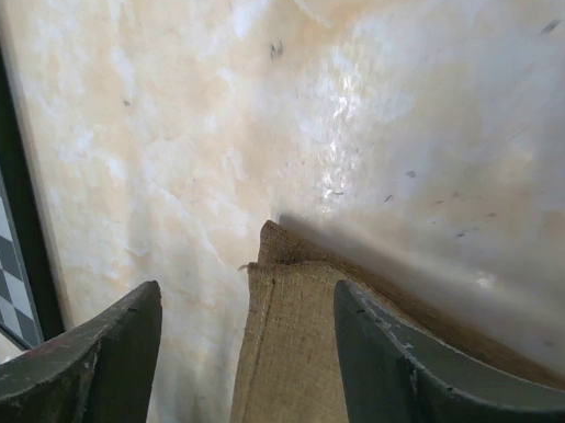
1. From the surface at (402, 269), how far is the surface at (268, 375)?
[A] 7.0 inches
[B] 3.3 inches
B
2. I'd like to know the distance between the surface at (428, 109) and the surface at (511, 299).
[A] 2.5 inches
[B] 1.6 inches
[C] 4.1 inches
A
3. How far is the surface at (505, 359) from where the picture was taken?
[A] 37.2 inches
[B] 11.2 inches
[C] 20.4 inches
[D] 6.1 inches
D
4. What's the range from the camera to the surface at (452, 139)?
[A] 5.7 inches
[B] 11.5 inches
A
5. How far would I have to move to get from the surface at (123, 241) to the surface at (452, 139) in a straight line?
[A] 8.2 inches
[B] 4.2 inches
A
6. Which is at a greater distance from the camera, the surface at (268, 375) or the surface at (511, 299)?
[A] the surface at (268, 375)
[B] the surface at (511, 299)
A
